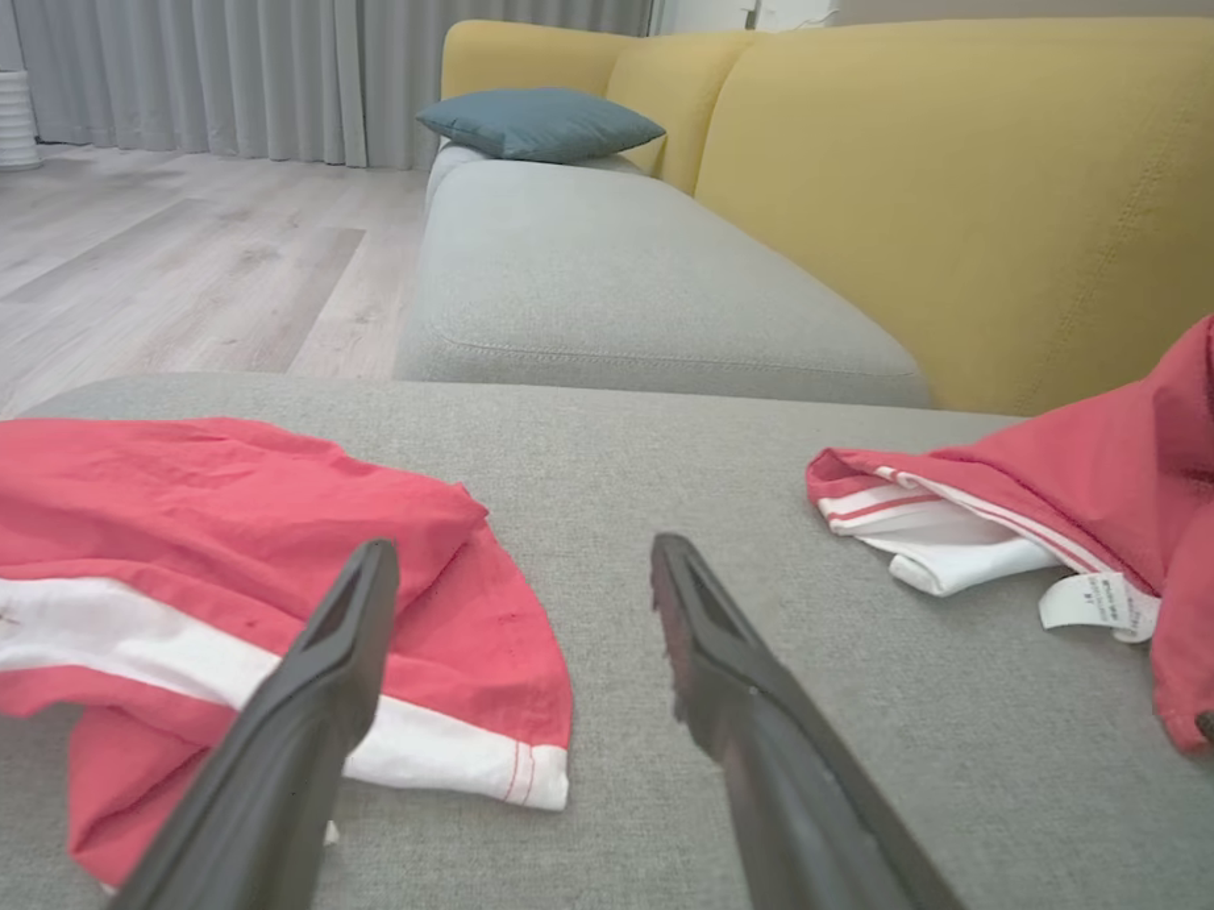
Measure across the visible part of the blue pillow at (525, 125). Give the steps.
Actual span ≈ 61.5 cm
Edge pixels: (424, 125), (660, 125)
Span in the image = 660 − 424 = 236 px
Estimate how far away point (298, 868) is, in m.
0.066
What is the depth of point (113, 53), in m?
2.997
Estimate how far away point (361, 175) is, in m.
3.136
